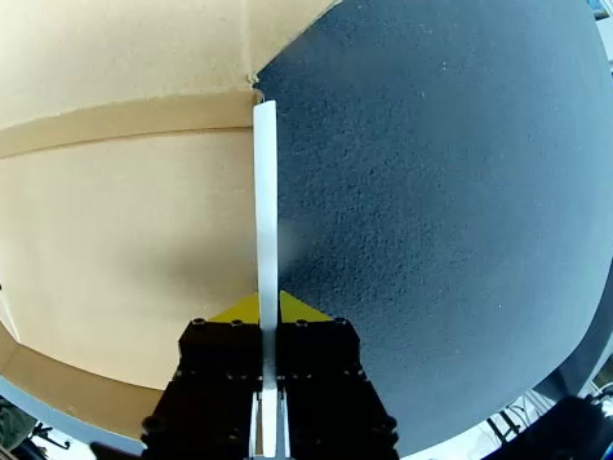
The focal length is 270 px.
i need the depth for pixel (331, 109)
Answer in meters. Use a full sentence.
Relative to the camera, pixel (331, 109) sits at a depth of 0.099 m.
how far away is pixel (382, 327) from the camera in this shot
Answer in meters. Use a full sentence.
In this image, the depth of pixel (382, 327) is roughly 0.127 m.
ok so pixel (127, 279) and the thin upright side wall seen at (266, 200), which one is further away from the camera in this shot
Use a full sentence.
Of pixel (127, 279) and the thin upright side wall seen at (266, 200), the camera is farther from pixel (127, 279).
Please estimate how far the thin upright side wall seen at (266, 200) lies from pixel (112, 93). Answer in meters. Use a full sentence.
As the crow flies, the thin upright side wall seen at (266, 200) to pixel (112, 93) is 0.089 m.
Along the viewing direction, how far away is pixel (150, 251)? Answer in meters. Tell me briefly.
In camera coordinates, pixel (150, 251) has a depth of 0.102 m.
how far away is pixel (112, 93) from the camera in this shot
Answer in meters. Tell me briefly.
Looking through the camera, pixel (112, 93) is about 0.083 m away.
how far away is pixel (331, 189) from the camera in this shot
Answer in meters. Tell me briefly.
The camera depth at pixel (331, 189) is 0.107 m.
